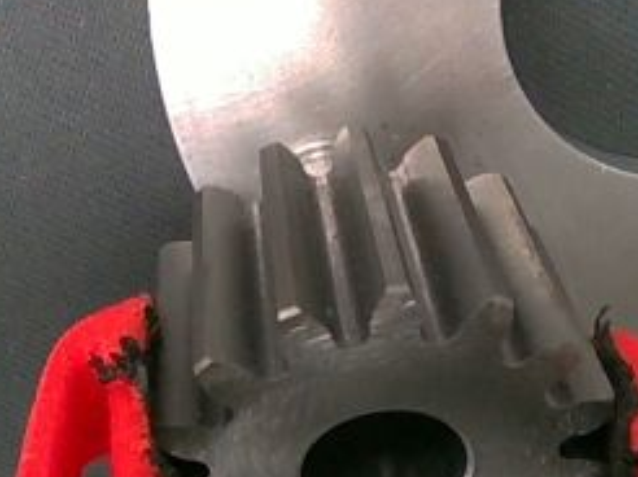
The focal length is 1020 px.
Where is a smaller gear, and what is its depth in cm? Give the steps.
Pixel: (377, 369)
Endpoints: (155, 423), (576, 322)
Size in the image = sqrt((576 - 155)**2 + (423 - 322)**2) = 433 px
Actual size ~ 3.6 cm
Distance = focal length * actual size / size in the image = 1020 * 3.6 / 433 = 8.5 cm
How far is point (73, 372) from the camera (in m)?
0.09
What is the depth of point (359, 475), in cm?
9.3
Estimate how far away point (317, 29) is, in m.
0.13
